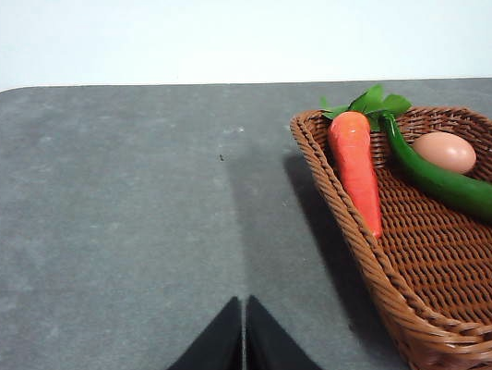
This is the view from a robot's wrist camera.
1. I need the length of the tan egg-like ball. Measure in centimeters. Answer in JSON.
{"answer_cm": 5.5}
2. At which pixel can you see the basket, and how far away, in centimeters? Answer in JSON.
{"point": [358, 252], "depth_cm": 24.1}
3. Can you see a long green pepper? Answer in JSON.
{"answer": true}
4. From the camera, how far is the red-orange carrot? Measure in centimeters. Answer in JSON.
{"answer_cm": 35.3}
